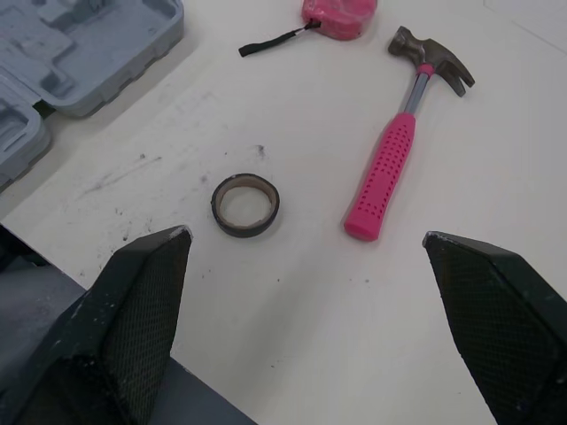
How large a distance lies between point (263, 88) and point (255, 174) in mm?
74

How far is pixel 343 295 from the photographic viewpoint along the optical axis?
21.4cm

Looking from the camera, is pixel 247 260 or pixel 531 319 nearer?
pixel 531 319

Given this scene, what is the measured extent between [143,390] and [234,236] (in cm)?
15.4

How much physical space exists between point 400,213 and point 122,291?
204 mm

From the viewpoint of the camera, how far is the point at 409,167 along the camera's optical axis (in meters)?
0.246

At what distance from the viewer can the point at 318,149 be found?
0.245 meters

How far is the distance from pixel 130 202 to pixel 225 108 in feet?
0.302

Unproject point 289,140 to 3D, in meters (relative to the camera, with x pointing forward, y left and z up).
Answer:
(0.245, -0.004, 0.053)

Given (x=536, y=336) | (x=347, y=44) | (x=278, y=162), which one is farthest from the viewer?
(x=347, y=44)

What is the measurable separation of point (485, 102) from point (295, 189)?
0.569 feet

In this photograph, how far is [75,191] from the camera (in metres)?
0.217

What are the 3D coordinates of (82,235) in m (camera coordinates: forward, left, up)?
(0.210, 0.122, -0.013)

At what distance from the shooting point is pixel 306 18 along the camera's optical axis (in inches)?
10.93

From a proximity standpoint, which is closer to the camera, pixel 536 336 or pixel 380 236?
pixel 536 336

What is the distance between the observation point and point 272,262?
0.217 metres

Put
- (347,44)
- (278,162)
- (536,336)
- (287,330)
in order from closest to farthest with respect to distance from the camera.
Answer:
(536,336)
(287,330)
(278,162)
(347,44)

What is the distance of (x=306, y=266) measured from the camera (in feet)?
0.716

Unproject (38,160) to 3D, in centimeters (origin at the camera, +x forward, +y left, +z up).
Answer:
(21.9, 15.6, 3.5)

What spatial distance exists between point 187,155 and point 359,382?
0.178 m

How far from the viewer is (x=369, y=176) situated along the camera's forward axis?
23.0cm

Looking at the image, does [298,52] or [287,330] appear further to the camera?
[298,52]

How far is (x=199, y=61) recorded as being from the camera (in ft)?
0.840
